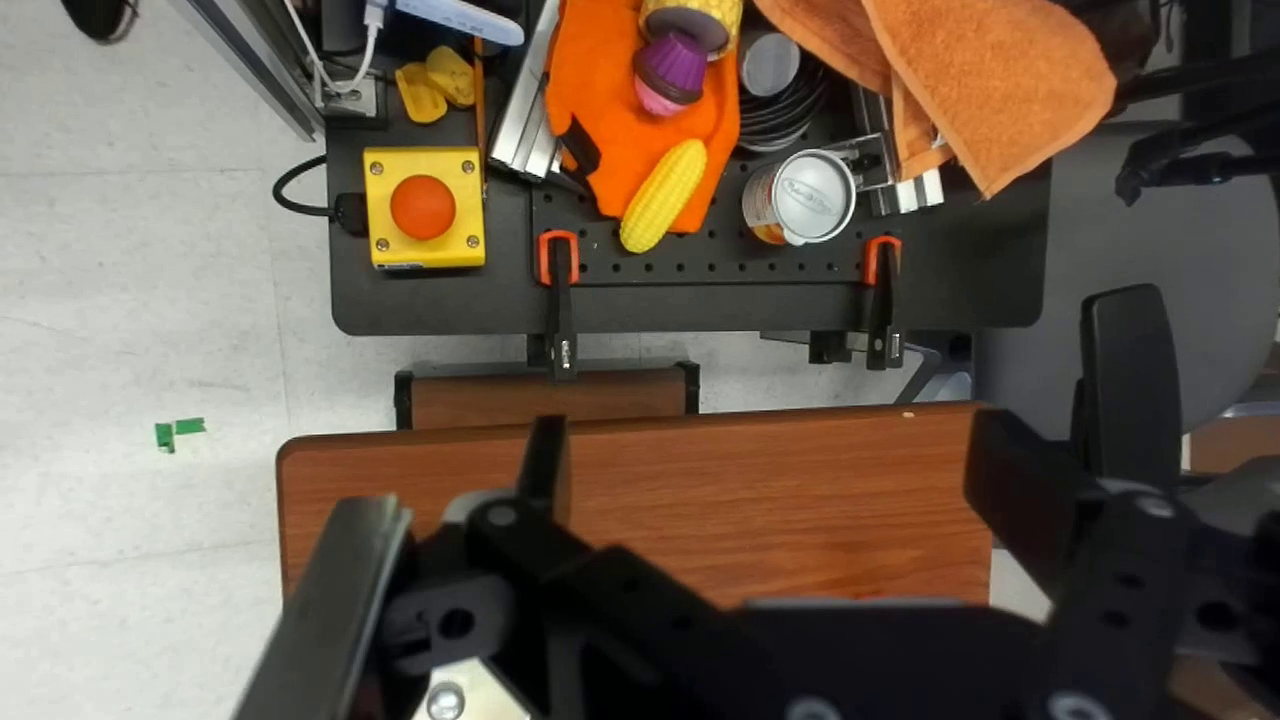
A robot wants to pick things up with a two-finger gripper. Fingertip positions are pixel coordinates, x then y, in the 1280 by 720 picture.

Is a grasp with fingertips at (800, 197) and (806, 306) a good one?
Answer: No

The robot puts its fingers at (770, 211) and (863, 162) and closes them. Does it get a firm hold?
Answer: No

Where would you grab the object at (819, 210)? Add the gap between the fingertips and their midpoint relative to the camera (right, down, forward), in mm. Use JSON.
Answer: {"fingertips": [[784, 141], [798, 256]], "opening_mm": 86, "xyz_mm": [112, -124, 556]}

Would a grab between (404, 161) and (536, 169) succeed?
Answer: No

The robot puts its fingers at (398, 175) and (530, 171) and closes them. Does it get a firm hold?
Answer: No

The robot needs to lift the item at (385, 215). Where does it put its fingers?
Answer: [[357, 209], [492, 209]]

